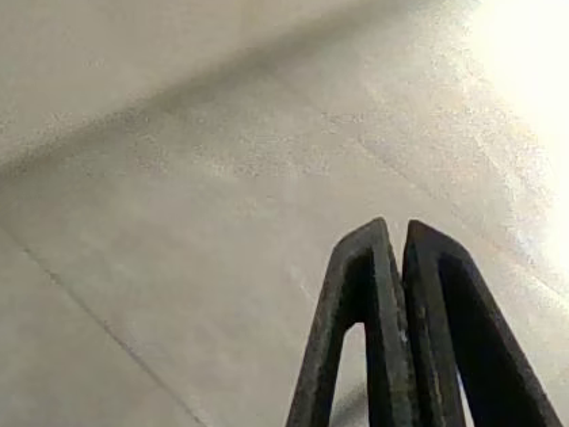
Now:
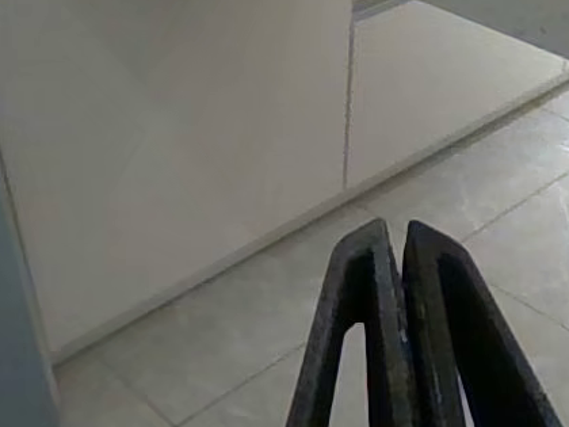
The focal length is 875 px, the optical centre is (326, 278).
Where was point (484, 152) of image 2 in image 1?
[393, 25]
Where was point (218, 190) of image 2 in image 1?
[116, 38]
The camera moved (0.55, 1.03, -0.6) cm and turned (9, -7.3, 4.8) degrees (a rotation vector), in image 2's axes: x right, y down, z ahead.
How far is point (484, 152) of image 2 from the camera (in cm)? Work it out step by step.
Match in image 1: (393, 25)
Lens distortion: small
Without the rotation = (393, 25) rotated by (-9, 7.3, -4.8) degrees = (487, 157)
Parallax in y = 157 - 152 = 5 px, too small to triangulate
Depth ~ 175.7 cm
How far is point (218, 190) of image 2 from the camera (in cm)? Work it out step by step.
Match in image 1: (116, 38)
Lens distortion: small
Without the rotation = (116, 38) rotated by (-9, 7.3, -4.8) degrees = (223, 197)
Parallax in y = 197 - 190 = 7 px, too small to triangulate
Depth ~ 126.3 cm
